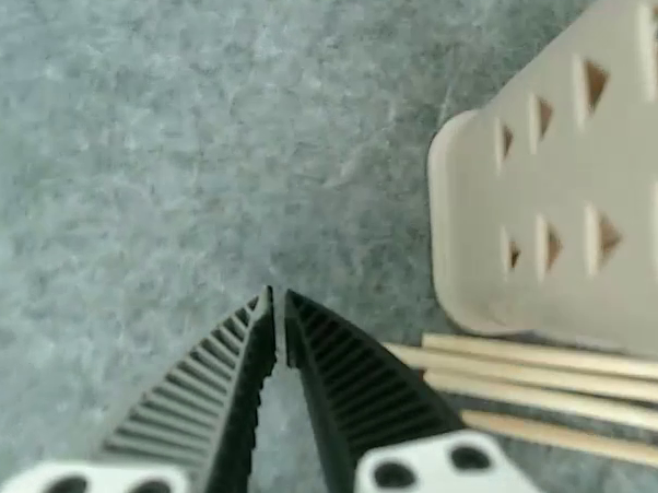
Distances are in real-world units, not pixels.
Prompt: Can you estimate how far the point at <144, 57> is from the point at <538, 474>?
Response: Somewhere around 187 mm.

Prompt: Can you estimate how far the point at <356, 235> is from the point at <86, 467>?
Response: Somewhere around 105 mm.

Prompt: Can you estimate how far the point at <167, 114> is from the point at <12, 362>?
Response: Somewhere around 92 mm.

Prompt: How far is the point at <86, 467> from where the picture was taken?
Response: Somewhere near 73 mm.

